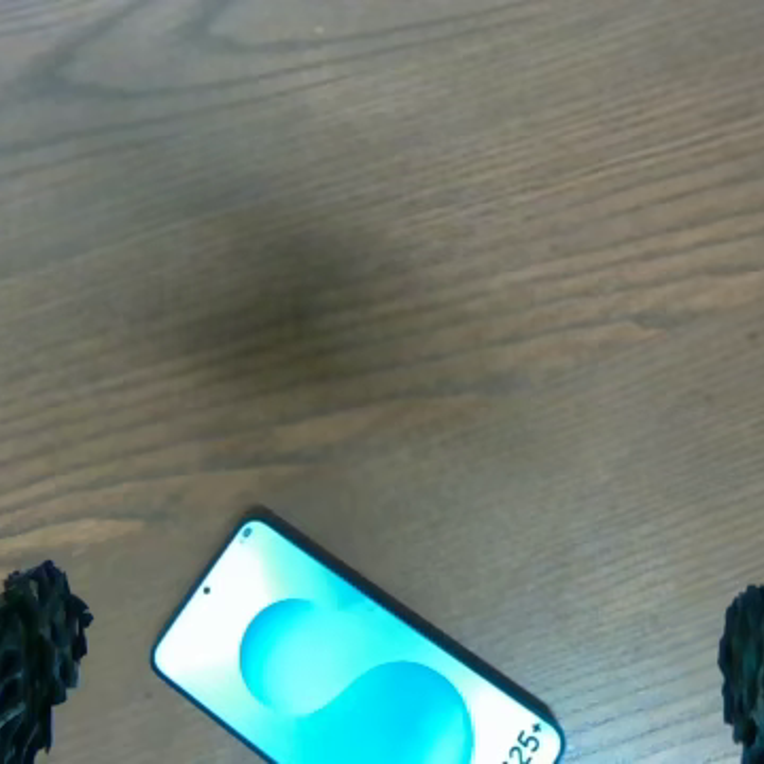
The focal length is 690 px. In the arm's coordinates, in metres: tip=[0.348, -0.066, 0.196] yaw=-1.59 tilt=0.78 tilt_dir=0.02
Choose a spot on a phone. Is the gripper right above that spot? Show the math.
Phone: pixel (325, 675)
Going straight down, the gripper lands at: (410, 619)
Error right in the image ≈ -0.034 m
Error up in the image ≈ -0.022 m
Image right, in the arm's axes = (cos(yaw), sin(yaw)) = (cos(-1.59), sin(-1.59)) = (-0.019, -1.000)
Image up, in the arm's axes = (-sin(yaw), cos(yaw)) = (1.000, -0.019)
Move = error right * image right + error up * image up = -0.034 * (-0.019, -1.000) + (-0.022) * (1.000, -0.019) = (-0.021, 0.034) m
New position = tip + move = (0.348, -0.066) + (-0.021, 0.034) = (0.327, -0.032) m
Length of the move = sqrt((-0.021)^2 + 0.034^2) = 0.040 m
Lined up (within 0.02 m)? 0.040 >= 0.02, so no
